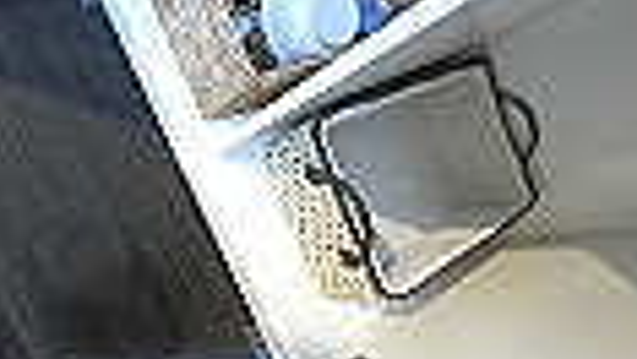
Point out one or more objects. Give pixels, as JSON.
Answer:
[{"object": "empty white wire-handled bin", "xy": [427, 171]}]

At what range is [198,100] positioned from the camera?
74.7 cm

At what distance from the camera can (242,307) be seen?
33.44 inches

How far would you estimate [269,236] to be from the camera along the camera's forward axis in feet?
2.64

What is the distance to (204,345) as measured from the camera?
80.8 centimetres

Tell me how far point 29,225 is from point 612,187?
89.1cm

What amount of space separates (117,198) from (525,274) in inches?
26.48

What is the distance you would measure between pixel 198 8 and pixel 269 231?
1.175ft

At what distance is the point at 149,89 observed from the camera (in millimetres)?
800

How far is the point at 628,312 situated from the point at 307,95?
1.463ft

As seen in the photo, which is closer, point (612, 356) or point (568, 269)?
point (612, 356)

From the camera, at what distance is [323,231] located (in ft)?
2.44

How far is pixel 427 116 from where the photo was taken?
0.91 metres

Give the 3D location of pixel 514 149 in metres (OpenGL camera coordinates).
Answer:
(0.342, 0.052, -0.813)

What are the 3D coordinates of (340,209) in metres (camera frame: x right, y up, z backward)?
(0.032, -0.043, -0.684)

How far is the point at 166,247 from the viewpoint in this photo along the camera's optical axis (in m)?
0.81
